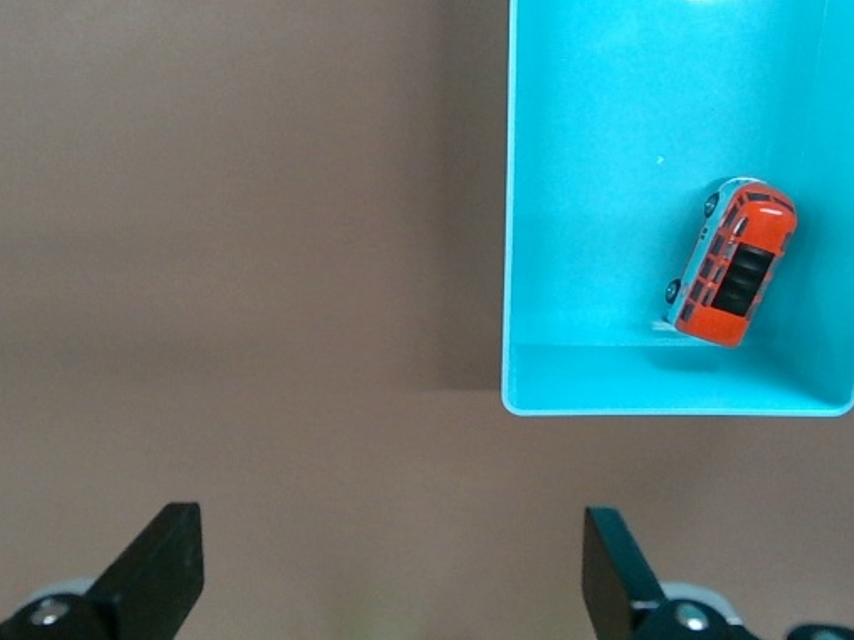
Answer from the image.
What's the spacing between the jaw tips and the bus? Answer: 37.6 centimetres, roughly.
Robot, how far are your fingertips from the blue box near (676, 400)? Answer: I'd put it at 33.6 centimetres.
